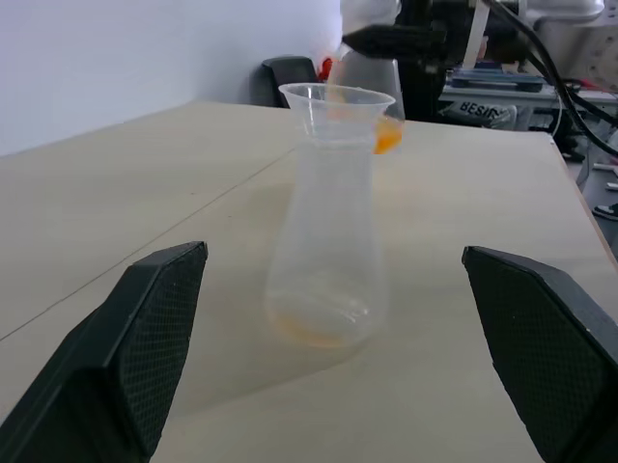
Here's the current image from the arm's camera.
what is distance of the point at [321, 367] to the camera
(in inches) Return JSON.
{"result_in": 9.0}

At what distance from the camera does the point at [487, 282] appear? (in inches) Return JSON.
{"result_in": 3.5}

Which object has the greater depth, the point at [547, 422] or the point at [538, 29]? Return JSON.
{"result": "point at [538, 29]"}

